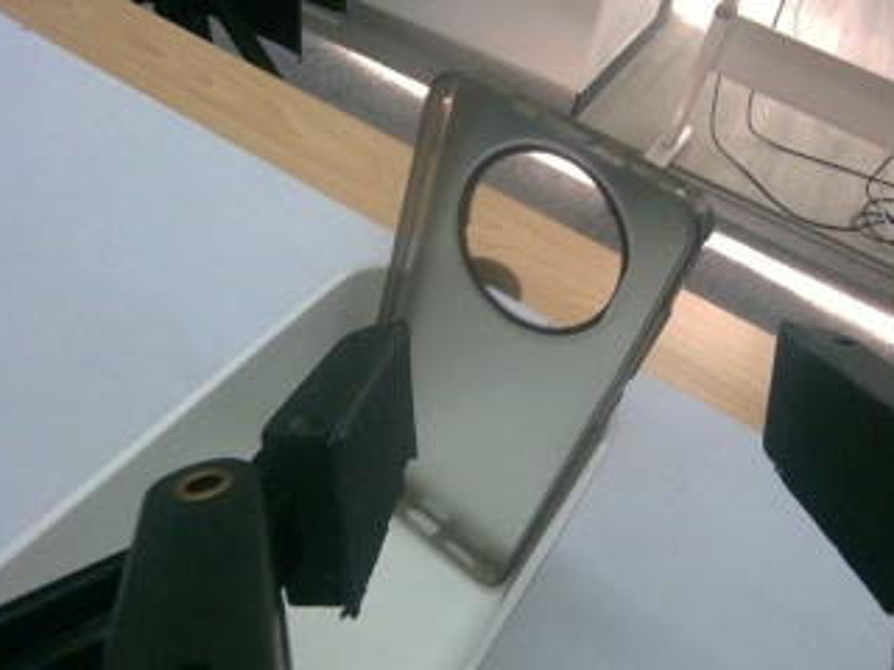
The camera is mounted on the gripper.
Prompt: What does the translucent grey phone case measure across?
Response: 3.1 in

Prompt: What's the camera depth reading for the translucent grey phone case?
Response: 7.3 in

